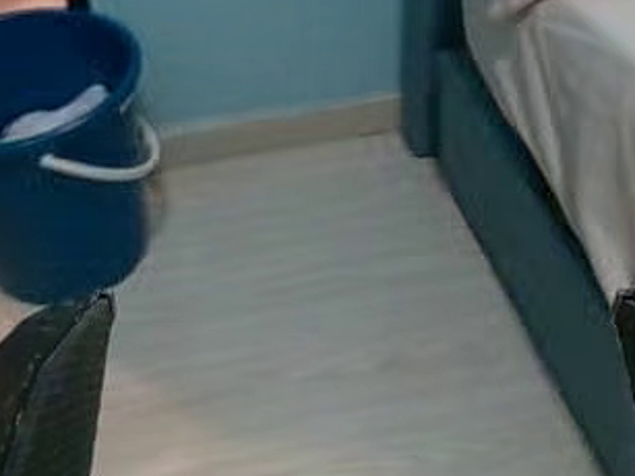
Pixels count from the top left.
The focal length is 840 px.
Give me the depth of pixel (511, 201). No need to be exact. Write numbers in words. nine hundred four millimetres
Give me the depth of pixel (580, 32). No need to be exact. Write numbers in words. seven hundred six millimetres
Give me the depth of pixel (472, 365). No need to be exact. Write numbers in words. nine hundred forty-seven millimetres
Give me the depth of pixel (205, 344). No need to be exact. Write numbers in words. nine hundred eighty millimetres
